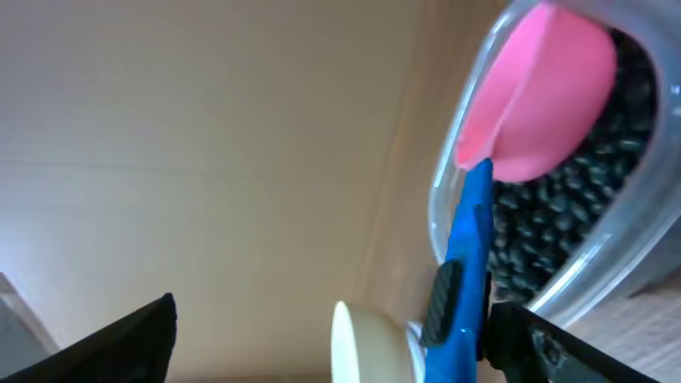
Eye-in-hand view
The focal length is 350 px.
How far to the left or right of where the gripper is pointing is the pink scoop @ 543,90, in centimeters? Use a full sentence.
The lateral offset of the pink scoop @ 543,90 from the gripper fingertips is 7.6 centimeters right.
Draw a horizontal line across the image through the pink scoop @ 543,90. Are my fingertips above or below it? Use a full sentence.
The fingertips appear below the pink scoop @ 543,90 in the image.
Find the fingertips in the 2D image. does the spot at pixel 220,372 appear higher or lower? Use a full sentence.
The spot at pixel 220,372 is lower in the 2D image.
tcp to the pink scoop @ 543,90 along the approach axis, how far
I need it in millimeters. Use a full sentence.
The pink scoop @ 543,90 lies ahead of the gripper tips, along the gripper axis, by 60 millimeters.
